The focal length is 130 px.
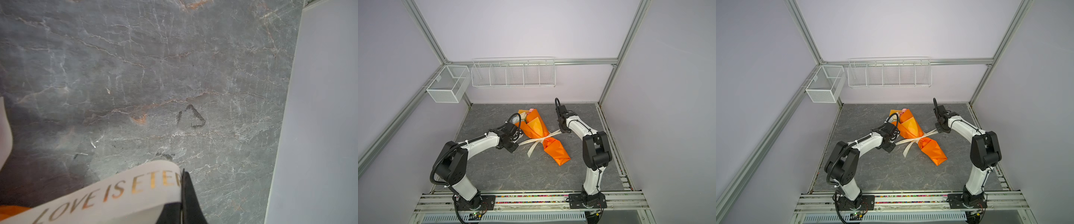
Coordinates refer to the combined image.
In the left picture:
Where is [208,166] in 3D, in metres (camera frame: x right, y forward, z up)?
(0.046, 0.212, -0.093)

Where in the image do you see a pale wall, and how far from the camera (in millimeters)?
(319, 116), 286 millimeters

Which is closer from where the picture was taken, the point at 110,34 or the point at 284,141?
the point at 110,34

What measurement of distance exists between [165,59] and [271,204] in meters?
0.460

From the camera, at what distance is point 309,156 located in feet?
0.974

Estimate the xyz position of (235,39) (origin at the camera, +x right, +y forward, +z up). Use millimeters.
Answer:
(92, 210, 107)

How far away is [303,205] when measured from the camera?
299 millimetres

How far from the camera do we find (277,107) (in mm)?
271

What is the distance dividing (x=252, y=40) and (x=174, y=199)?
0.260 metres

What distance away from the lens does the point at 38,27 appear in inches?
4.63

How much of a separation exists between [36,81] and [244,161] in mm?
316

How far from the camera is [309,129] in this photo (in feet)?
0.984

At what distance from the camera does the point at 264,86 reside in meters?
0.249

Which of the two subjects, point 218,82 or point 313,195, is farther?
point 313,195

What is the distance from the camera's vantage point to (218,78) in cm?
20.4

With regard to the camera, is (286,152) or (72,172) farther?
(286,152)

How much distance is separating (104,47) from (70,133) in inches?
3.71

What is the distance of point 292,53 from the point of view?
10.87 inches

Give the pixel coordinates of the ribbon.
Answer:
(116, 193)
